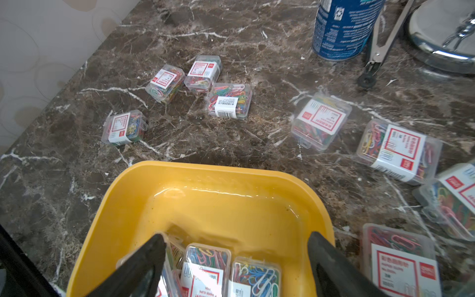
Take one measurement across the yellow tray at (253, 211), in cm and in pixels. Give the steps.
True size ≈ 24.7 cm
Edge pixels: (89, 229), (332, 229)
Apparent size = 332 - 89 = 243 px
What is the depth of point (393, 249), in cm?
15.4
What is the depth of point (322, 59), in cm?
29.1
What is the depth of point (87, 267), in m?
0.178
